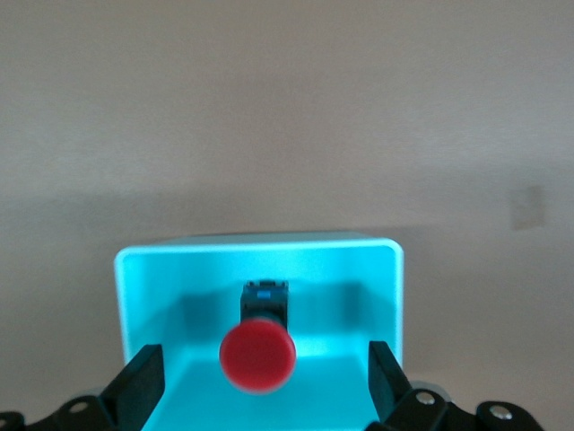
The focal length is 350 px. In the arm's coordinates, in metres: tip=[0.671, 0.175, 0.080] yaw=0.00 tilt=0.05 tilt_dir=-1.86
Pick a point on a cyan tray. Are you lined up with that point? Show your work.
Cyan tray: at (261, 257)
Going straight down, the gripper lands at: (268, 347)
Offset right in the picture ≈ -0.011 m
Offset up in the picture ≈ 0.025 m
Picture right, in the arm's axes = (cos(yaw), sin(yaw)) = (cos(0.00), sin(0.00)) = (1.000, 0.000)
Picture up, in the arm's axes = (-sin(yaw), cos(yaw)) = (0.000, 1.000)
Move = offset right × picture right + offset up × picture up = -0.011 × (1.000, 0.000) + 0.025 × (0.000, 1.000) = (-0.011, 0.025) m
Target = tip + move = (0.671, 0.175) + (-0.011, 0.025) = (0.660, 0.200) m
Distance to move = √((-0.011)² + 0.025²) = 0.027 m
Lined up (within 0.02 m)? 0.027 ≥ 0.02, so no
